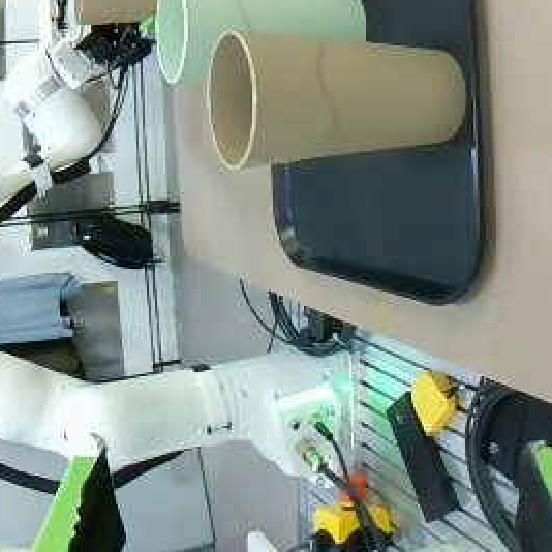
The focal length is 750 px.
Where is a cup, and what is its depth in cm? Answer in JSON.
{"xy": [288, 96], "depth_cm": 42.4}
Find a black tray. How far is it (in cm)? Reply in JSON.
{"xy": [389, 220], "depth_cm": 60.2}
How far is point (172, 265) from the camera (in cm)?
442.4
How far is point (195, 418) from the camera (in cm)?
96.3
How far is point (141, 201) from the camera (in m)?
4.33
